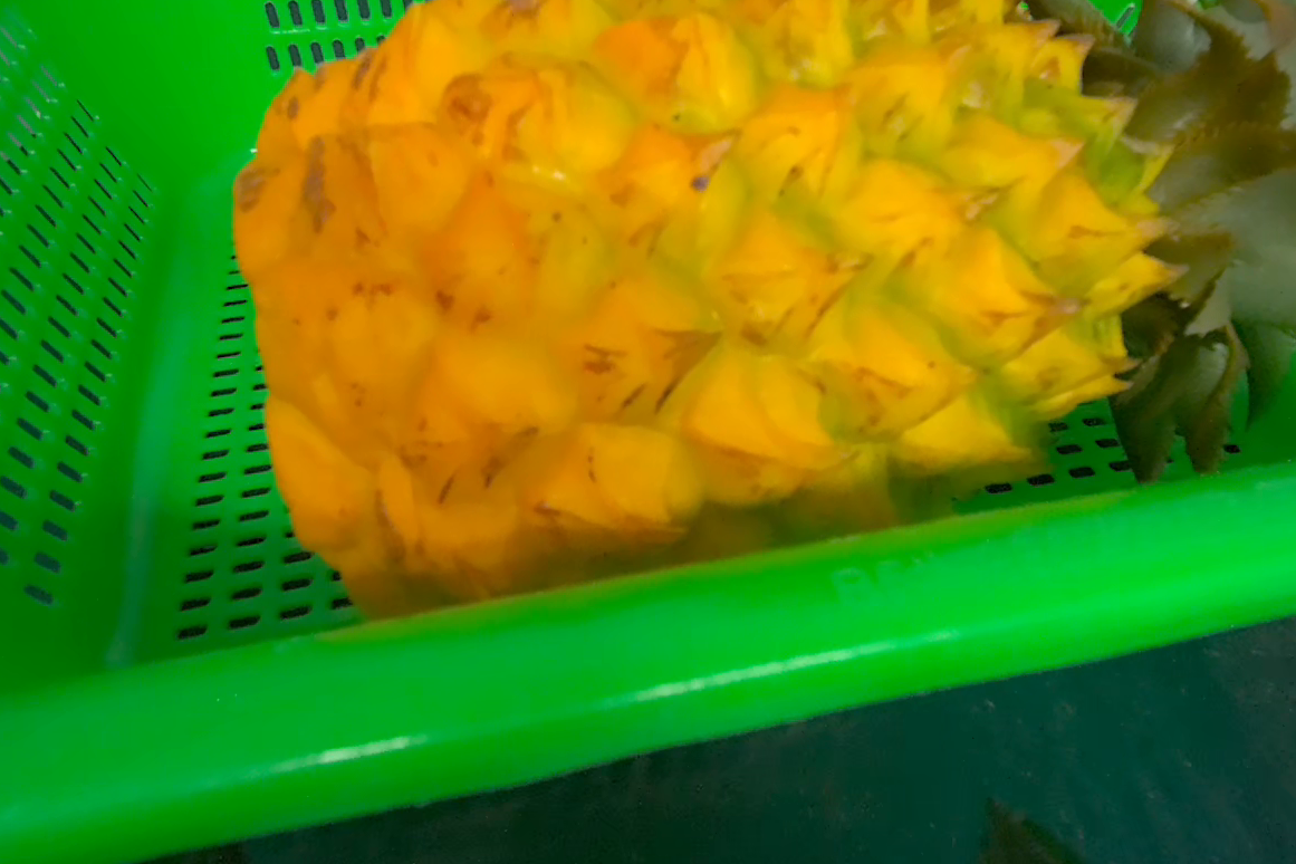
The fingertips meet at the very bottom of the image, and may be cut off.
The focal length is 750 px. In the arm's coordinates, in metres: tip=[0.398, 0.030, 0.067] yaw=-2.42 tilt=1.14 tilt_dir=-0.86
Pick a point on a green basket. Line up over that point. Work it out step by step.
Green basket: at (594, 680)
Where the gripper would land: (607, 856)
Gap right in the image ~ -0.001 m
Gap up in the image ~ 0.009 m
Image right, in the arm's axes = (cos(yaw), sin(yaw)) = (cos(-2.42), sin(-2.42)) = (-0.751, -0.661)
Image up, in the arm's axes = (-sin(yaw), cos(yaw)) = (0.661, -0.751)
Move = gap right * image right + gap up * image up = -0.001 * (-0.751, -0.661) + 0.009 * (0.661, -0.751) = (0.007, -0.006) m
Target = tip + move = (0.398, 0.030) + (0.007, -0.006) = (0.405, 0.024) m
Distance to move = sqrt(0.007**2 + (-0.006)**2) = 0.009 m
Lined up before moving (within 0.02 m)? 0.009 < 0.02, so yes
